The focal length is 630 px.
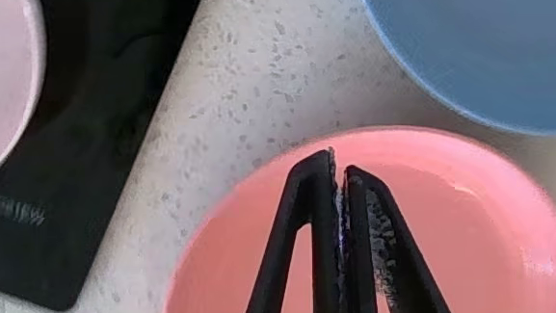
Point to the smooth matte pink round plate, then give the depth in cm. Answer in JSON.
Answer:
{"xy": [491, 252], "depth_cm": 32.0}

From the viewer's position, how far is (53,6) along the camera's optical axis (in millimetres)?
271

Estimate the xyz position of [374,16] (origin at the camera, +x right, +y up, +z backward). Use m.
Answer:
(0.041, 0.058, -0.269)

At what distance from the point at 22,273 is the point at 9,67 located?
9.8cm

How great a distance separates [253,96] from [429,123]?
85 millimetres

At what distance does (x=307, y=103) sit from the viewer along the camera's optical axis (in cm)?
29.2

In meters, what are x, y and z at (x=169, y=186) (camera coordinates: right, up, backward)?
(-0.051, -0.014, -0.294)

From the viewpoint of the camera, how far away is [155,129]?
28.8 cm

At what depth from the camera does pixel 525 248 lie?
320 millimetres

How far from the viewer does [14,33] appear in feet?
0.863

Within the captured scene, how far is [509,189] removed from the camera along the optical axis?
309mm

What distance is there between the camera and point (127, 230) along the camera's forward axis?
297mm

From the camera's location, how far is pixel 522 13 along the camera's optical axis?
0.293m

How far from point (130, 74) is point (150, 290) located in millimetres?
106

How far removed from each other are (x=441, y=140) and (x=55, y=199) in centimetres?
17.9
